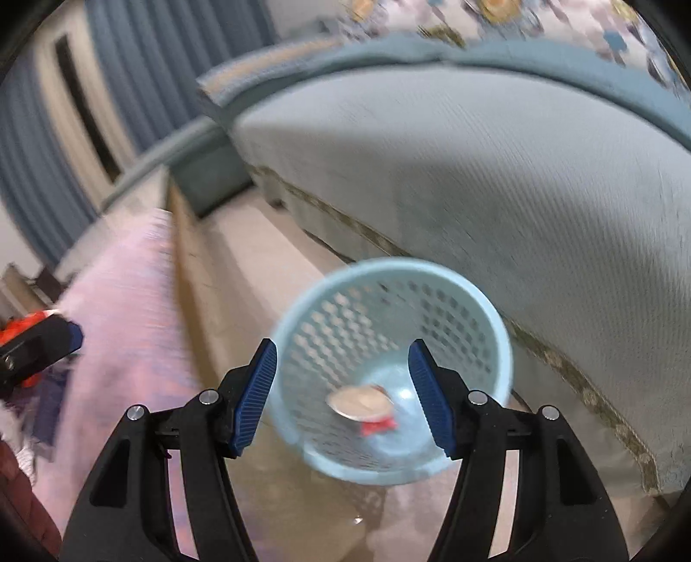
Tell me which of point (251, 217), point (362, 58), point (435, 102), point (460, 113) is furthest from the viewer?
point (251, 217)

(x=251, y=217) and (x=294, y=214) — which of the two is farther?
(x=251, y=217)

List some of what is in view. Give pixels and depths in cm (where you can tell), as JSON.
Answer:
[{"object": "light-blue perforated basket", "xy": [497, 342], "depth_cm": 23.9}, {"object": "orange paper cup", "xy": [359, 401]}]

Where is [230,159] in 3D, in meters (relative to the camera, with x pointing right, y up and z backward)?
(-0.545, 0.574, -1.089)

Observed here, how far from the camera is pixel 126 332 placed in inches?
6.55

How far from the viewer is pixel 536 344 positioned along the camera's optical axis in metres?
0.268

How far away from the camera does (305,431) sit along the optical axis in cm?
25.1

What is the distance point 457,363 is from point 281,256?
0.647 m

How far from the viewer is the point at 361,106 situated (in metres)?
0.358

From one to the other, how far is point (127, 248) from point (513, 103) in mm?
565

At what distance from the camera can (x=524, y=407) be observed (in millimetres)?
365

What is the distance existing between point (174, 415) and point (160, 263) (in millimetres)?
250

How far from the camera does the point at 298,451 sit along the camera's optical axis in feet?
0.695

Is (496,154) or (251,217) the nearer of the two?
(496,154)

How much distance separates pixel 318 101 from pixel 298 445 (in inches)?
23.48

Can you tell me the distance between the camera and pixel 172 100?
4.563 ft

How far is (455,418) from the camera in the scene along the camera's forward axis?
0.239 ft

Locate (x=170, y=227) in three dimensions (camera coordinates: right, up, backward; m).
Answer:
(-0.281, 0.085, -0.356)
